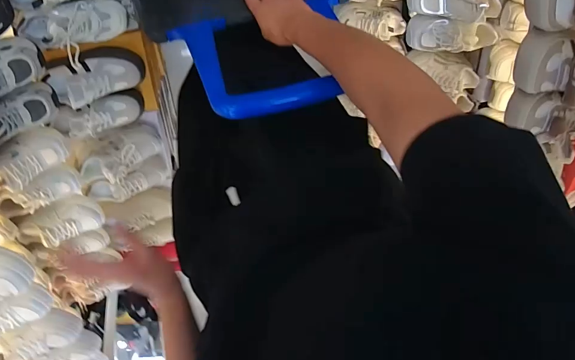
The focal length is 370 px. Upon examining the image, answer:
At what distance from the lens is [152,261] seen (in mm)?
447

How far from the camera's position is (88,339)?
66.7 centimetres

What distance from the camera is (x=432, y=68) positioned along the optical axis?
0.781 m

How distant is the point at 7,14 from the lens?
456mm

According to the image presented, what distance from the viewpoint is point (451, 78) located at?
795mm

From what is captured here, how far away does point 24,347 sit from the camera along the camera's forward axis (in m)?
0.549

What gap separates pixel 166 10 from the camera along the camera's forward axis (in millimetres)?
587

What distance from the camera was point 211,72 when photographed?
1.628ft
